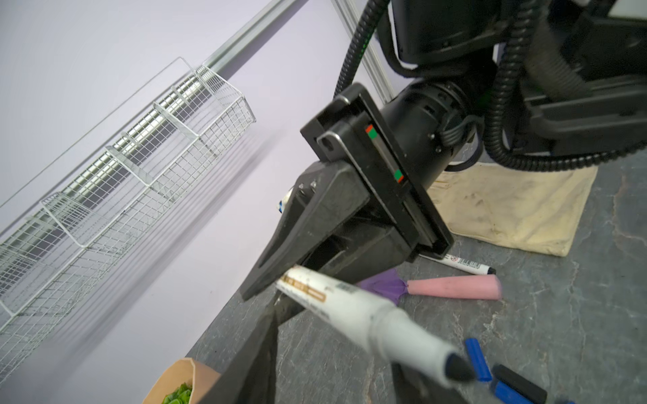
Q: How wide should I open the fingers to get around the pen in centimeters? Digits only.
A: 1.4
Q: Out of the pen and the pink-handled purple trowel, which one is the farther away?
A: pink-handled purple trowel
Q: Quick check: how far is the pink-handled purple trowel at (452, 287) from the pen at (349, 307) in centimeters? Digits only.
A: 26.0
